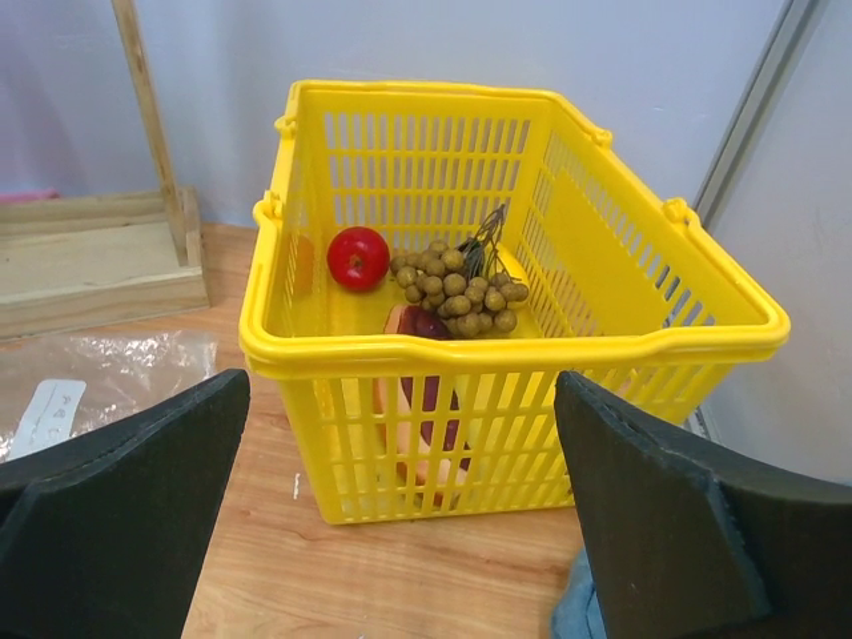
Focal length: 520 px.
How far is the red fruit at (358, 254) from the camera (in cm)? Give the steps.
True size ≈ 7.9 cm
Edges: (358, 226), (358, 290)
Size in the image = 290 − 226 = 64 px
Distance = focal length × true size ÷ size in the image = 520 × 7.9 ÷ 64 = 64.2 cm
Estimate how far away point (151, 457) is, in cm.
9.7
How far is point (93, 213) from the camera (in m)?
0.732
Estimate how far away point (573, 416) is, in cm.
13.4
